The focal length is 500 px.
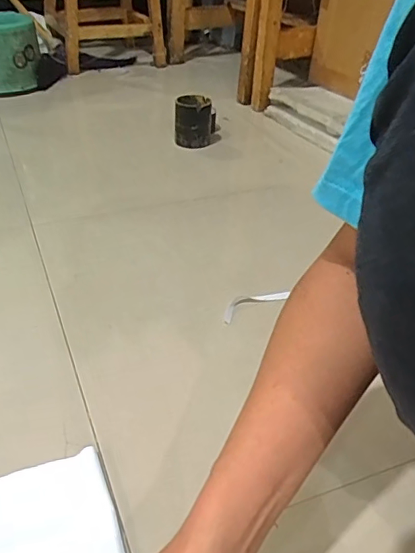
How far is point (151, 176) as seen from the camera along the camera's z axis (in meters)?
1.042

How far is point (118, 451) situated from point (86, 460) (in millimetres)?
33

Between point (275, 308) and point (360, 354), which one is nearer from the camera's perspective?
point (360, 354)

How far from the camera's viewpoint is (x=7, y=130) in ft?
3.723

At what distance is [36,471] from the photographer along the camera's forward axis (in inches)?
18.51

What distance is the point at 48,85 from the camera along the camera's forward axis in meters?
1.415

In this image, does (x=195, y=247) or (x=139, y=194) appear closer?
(x=195, y=247)

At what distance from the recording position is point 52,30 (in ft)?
5.183

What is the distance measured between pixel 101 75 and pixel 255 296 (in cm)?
113.0

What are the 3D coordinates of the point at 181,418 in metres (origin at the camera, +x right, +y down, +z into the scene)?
(-0.028, 0.155, 0.538)

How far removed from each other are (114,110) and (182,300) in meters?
0.899

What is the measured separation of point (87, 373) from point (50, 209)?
43.8 centimetres

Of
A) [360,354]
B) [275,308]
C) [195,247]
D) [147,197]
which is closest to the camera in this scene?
[360,354]

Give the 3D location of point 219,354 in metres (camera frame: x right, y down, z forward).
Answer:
(0.015, 0.098, 0.623)

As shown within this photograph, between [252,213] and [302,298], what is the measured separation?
563mm

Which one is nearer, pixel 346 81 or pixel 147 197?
pixel 147 197

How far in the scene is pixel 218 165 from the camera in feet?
3.644

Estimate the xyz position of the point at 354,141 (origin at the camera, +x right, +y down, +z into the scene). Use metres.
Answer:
(0.092, -0.084, 0.324)

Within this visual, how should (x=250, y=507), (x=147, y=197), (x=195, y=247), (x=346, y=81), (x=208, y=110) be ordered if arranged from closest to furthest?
(x=250, y=507) < (x=195, y=247) < (x=147, y=197) < (x=208, y=110) < (x=346, y=81)

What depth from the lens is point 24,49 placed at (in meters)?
1.270

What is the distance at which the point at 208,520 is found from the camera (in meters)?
0.321

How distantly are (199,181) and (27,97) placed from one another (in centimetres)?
61.7

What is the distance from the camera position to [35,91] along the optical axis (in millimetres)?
1365
